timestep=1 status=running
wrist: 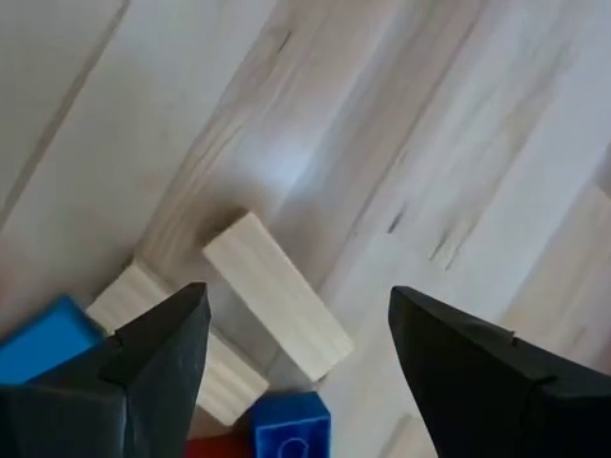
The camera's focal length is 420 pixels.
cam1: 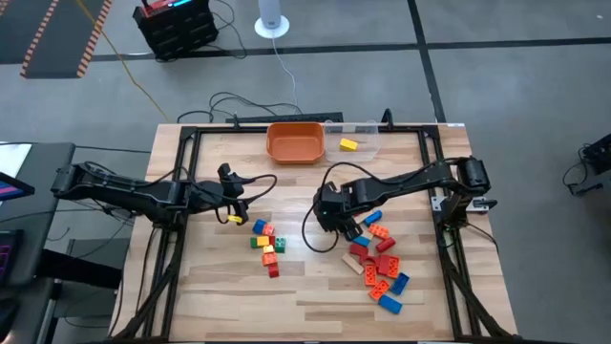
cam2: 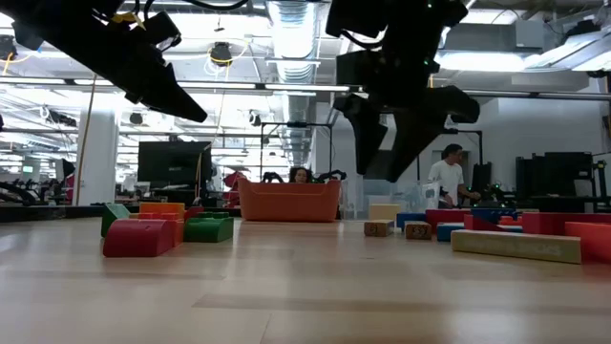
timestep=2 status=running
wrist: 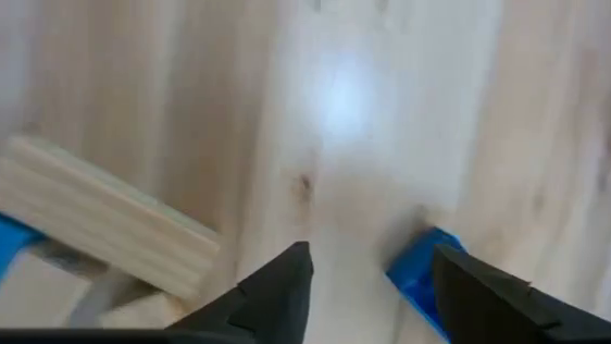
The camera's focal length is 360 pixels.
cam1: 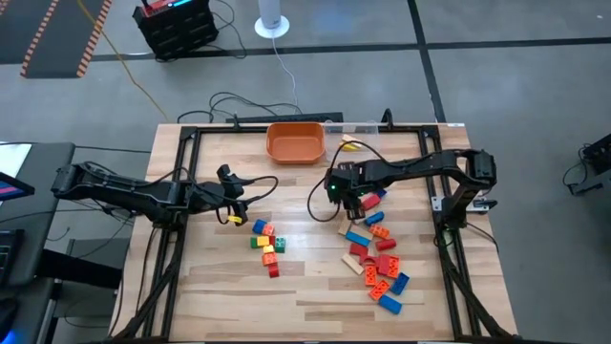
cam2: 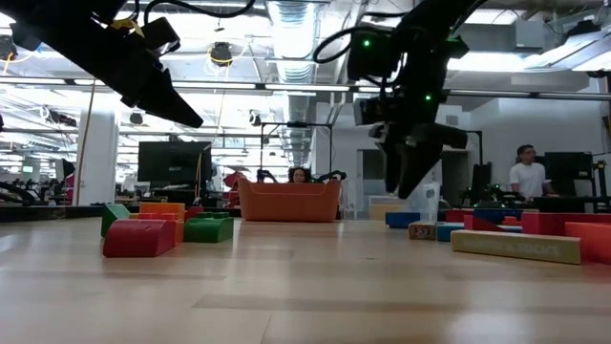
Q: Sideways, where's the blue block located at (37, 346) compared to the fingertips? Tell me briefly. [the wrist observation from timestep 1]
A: Should be 90 millimeters left.
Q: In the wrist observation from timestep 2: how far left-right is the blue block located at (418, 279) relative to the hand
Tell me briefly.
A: About 23 millimeters right, I think.
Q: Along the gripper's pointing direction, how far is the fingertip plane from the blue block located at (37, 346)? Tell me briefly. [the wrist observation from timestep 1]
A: 26 millimeters or so.
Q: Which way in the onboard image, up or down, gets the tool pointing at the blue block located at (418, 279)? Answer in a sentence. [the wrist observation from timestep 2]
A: Shift down.
